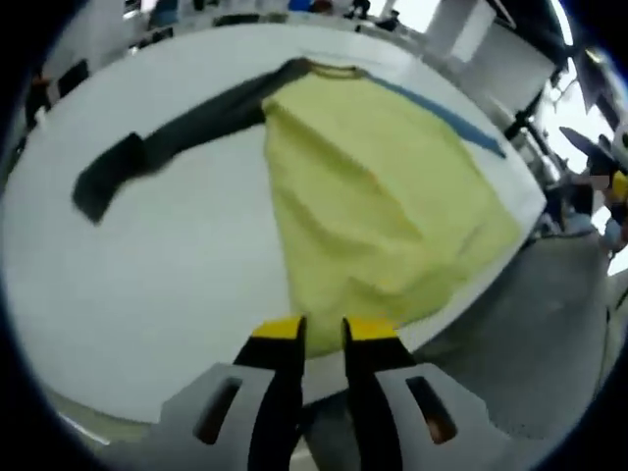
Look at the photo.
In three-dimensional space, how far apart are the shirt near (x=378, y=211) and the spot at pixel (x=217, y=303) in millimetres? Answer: 147
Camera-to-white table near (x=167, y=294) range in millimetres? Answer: 113
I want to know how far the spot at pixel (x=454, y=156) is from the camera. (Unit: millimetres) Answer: 269
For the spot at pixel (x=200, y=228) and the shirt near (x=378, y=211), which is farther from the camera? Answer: shirt near (x=378, y=211)
